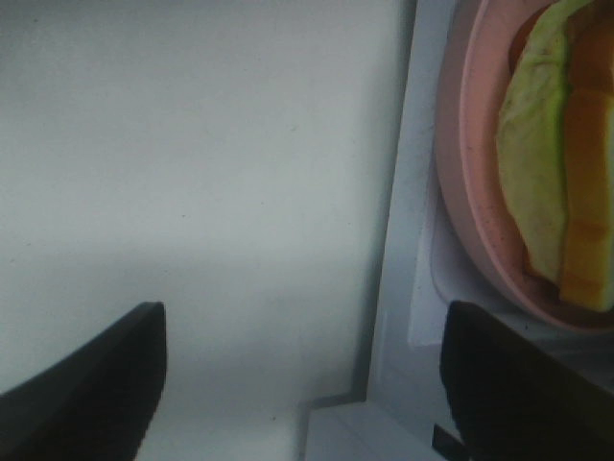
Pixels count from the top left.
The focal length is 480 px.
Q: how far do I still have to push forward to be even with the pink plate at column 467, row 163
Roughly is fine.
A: 0.10 m ahead.
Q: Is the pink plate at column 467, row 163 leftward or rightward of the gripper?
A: For the pink plate at column 467, row 163, it's right.
